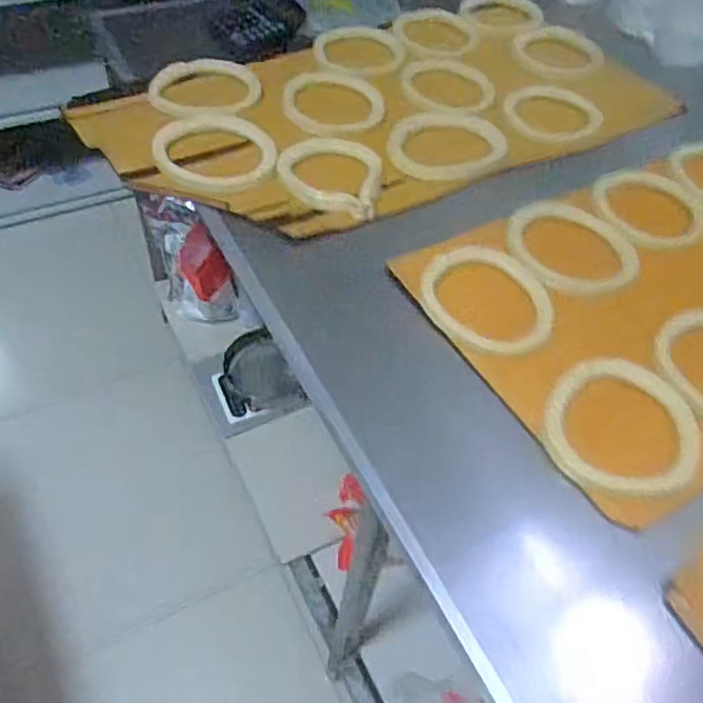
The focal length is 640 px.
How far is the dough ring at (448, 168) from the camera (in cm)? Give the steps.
Endpoints: (386, 148), (507, 148)
Actual size ~ 18.1 cm
Apparent size = 507 - 386 = 121 px
Depth = focal length * actual size / apparent size = 640 * 18.1 / 121 = 95.7 cm
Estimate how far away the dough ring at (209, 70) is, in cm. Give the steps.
Endpoints: (147, 90), (261, 84)
Actual size ~ 18.2 cm
Apparent size = sqrt((261 - 147)**2 + (90 - 84)**2) = 114 px
Depth = focal length * actual size / apparent size = 640 * 18.2 / 114 = 102.2 cm
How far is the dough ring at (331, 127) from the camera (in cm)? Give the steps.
Endpoints: (282, 106), (385, 101)
Actual size ~ 16.6 cm
Apparent size = sqrt((385 - 282)**2 + (106 - 101)**2) = 103 px
Depth = focal length * actual size / apparent size = 640 * 16.6 / 103 = 103.1 cm
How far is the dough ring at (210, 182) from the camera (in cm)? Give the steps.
Endpoints: (151, 152), (277, 152)
Actual size ~ 17.7 cm
Apparent size = 277 - 151 = 126 px
Depth = focal length * actual size / apparent size = 640 * 17.7 / 126 = 89.9 cm
